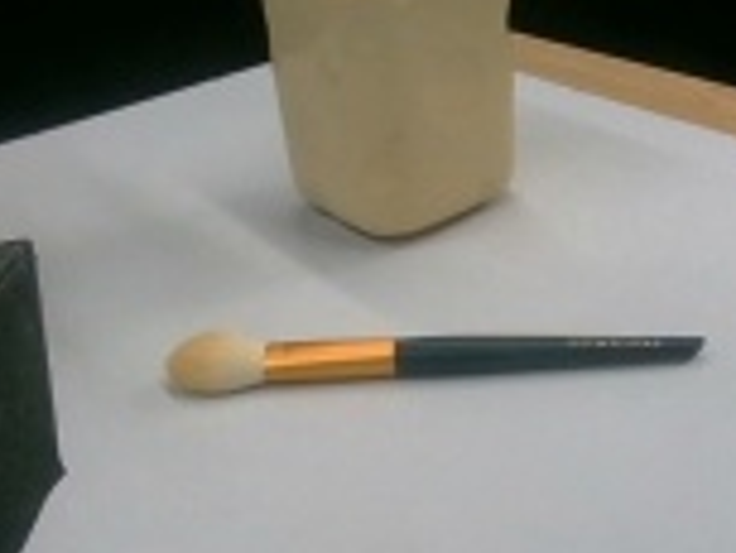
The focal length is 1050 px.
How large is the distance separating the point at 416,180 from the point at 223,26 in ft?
1.678

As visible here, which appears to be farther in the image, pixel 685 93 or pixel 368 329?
pixel 685 93

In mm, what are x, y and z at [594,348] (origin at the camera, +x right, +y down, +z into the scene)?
(76, 25, 351)

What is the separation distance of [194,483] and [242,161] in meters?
0.265

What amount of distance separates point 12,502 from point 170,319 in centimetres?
32.4

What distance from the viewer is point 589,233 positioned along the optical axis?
1.443ft

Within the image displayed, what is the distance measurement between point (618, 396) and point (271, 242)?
0.188 m

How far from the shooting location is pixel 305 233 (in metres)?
0.471

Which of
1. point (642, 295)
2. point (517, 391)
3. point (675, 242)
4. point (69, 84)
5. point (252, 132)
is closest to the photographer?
point (517, 391)

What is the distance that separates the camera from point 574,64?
2.229 ft

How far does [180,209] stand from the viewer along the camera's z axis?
51.2cm

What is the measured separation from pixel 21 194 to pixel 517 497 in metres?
0.356

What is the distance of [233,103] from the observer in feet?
2.110

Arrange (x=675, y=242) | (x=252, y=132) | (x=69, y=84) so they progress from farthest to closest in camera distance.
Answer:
(x=69, y=84) > (x=252, y=132) > (x=675, y=242)

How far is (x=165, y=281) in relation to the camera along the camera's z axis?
44.6 cm

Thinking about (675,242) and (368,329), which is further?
(675,242)

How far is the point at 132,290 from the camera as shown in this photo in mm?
441

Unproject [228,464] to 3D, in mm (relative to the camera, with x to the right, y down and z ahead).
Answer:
(-44, 60, 329)

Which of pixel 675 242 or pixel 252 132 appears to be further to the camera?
pixel 252 132

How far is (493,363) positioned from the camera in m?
0.354

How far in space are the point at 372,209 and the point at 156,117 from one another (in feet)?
0.801

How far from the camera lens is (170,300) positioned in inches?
16.98

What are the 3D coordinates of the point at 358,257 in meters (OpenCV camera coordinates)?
(-0.004, -0.008, 0.446)
